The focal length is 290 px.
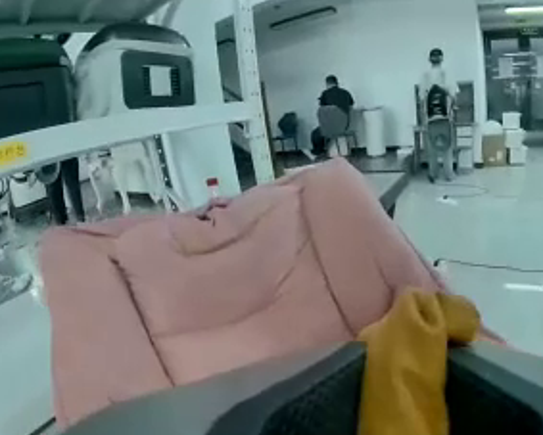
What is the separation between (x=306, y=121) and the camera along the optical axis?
4872 millimetres

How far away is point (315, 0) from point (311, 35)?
572 millimetres

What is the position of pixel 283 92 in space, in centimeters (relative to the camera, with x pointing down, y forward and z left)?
(-216.4, 491.6, -10.5)

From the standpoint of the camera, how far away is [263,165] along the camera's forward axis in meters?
0.862

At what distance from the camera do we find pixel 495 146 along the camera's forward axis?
3298mm

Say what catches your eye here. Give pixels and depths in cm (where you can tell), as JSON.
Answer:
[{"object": "orange cloth", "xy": [413, 405]}, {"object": "seat", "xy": [192, 294], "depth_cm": 53.3}]

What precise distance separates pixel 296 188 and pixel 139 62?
516 mm

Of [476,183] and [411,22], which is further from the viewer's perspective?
[411,22]

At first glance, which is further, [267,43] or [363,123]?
[267,43]

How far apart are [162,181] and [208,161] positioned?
0.668ft

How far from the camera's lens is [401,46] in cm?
351.5

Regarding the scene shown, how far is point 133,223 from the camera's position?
0.565 meters

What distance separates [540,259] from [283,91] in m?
4.666

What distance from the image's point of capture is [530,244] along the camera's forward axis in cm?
146.7

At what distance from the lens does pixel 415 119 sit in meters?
3.798

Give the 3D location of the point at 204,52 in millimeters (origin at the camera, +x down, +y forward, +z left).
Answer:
(-596, 1037, 284)

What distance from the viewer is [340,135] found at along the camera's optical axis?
3795 mm

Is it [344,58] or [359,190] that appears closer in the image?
[359,190]
